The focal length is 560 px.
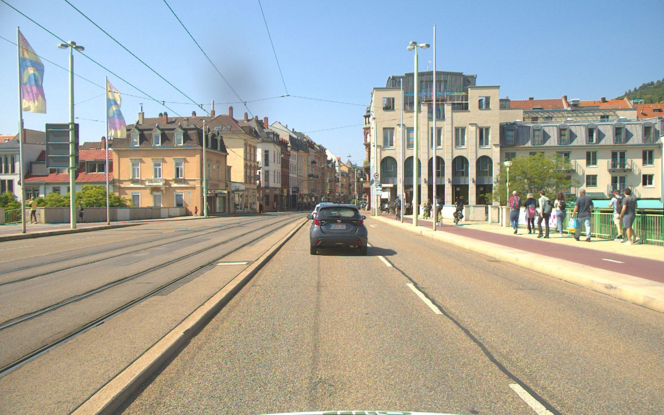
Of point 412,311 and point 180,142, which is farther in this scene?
point 180,142

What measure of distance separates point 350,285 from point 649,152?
6970cm

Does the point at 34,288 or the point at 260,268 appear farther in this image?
the point at 260,268

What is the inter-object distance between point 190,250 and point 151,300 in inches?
359

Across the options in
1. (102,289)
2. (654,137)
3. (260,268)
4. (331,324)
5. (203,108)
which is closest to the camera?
(331,324)

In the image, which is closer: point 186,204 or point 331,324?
point 331,324

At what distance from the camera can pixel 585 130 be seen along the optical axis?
66369 mm

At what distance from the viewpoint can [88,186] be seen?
61746mm

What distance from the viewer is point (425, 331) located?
6.77 m

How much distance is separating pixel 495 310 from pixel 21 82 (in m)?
28.3

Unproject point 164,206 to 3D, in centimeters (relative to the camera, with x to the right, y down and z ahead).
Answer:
(-2159, 31, 6965)

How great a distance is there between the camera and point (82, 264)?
1364cm

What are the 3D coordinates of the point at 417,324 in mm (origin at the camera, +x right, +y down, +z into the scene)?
(1023, 1468, 7151)

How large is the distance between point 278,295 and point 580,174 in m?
64.8

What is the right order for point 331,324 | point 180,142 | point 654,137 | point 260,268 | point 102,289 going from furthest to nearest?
point 180,142
point 654,137
point 260,268
point 102,289
point 331,324

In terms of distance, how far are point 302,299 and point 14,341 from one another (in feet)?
13.7

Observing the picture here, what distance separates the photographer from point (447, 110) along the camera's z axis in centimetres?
6680

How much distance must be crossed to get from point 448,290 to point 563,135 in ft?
235

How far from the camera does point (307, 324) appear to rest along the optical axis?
7.10m

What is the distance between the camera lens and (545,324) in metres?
7.22

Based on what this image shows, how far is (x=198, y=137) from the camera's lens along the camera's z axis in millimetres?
69419

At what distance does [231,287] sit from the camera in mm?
9531

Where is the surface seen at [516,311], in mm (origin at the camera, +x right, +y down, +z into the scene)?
(2599, 1478, 8094)
